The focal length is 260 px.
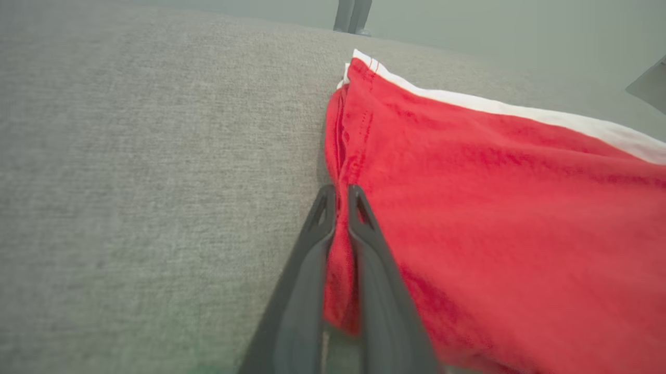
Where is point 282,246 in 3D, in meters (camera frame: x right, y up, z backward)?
(-0.019, -0.026, -0.095)

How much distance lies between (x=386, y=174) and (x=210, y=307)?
8.7 cm

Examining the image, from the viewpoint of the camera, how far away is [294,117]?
0.452 feet

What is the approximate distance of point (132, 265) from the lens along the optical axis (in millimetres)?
81

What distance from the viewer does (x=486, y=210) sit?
4.64 inches

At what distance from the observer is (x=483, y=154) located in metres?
0.135

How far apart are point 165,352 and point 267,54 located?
17.0 centimetres

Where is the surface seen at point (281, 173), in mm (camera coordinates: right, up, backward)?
(-23, 2, -114)

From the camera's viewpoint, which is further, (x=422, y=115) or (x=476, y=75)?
(x=476, y=75)

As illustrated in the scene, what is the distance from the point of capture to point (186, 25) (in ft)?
0.584

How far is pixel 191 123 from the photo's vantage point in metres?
0.120

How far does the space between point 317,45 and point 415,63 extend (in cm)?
8.8

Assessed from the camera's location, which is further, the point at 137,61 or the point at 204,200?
the point at 137,61

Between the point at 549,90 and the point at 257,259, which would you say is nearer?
the point at 257,259

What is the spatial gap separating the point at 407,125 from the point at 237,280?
11.4cm

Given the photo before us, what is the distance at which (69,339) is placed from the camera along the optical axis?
2.60 inches

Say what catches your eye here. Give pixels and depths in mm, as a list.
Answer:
- metal leg (353, 16): 501 mm
- garment (494, 208): 119 mm

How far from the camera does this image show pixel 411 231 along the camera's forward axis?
103 mm
